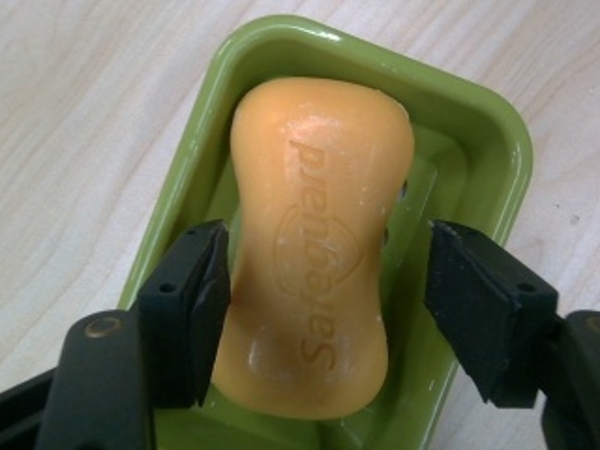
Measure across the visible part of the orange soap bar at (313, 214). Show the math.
Real size ≈ 8.7 cm
Opposite edges: (289, 415), (329, 81)
Apparent size = sqrt((329 - 289)^2 + (415 - 81)^2) = 336 px
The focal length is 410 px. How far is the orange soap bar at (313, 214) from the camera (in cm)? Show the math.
Distance = focal length * real size / apparent size = 410 * 8.7 / 336 = 10.6 cm
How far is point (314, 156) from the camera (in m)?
0.10
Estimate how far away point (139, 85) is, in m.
0.14
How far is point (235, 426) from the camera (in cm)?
12.7
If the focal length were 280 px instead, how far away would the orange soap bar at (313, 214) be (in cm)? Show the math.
Distance = focal length * real size / apparent size = 280 * 8.7 / 336 = 7.2 cm
